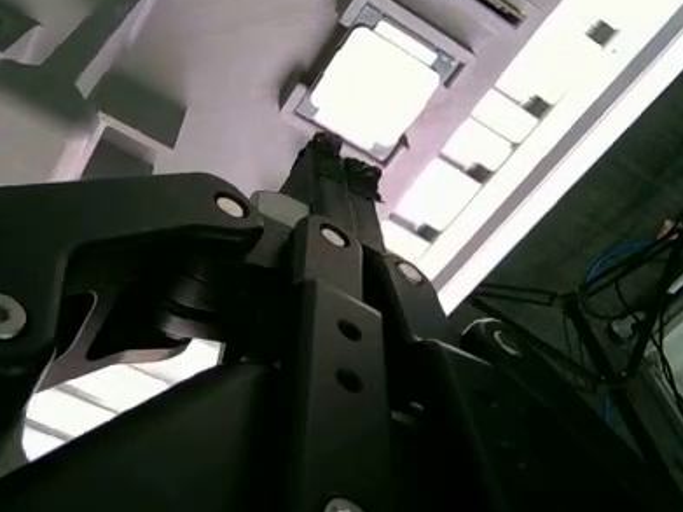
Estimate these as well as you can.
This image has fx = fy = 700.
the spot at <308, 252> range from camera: 11.3 cm
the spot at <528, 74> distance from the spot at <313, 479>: 27.8 cm
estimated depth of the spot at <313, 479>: 6.8 cm
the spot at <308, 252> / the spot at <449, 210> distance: 24.5 cm
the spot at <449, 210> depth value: 35.0 cm
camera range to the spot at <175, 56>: 28.8 cm
